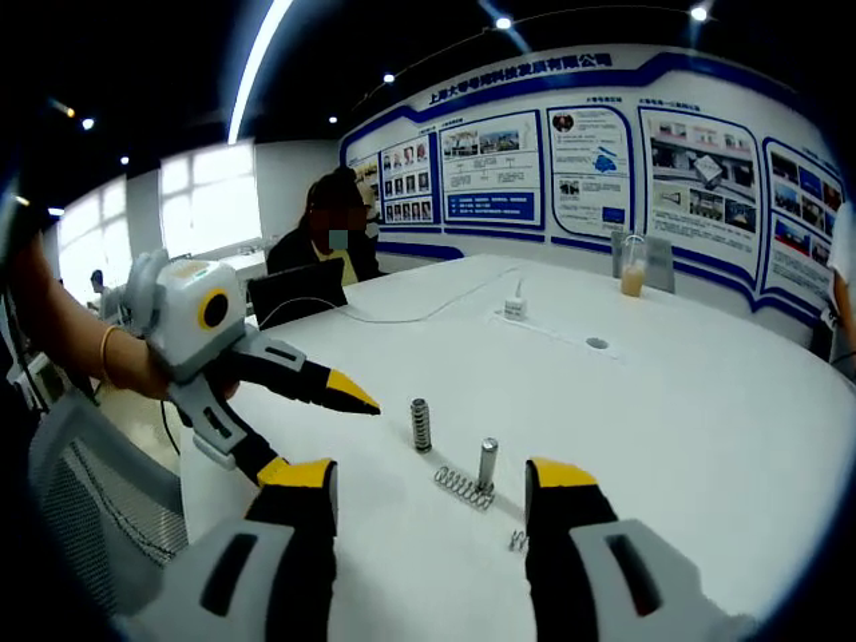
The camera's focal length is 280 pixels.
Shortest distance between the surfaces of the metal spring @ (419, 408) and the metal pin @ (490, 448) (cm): 6.1
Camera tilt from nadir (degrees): 68
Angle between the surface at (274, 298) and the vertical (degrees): 19
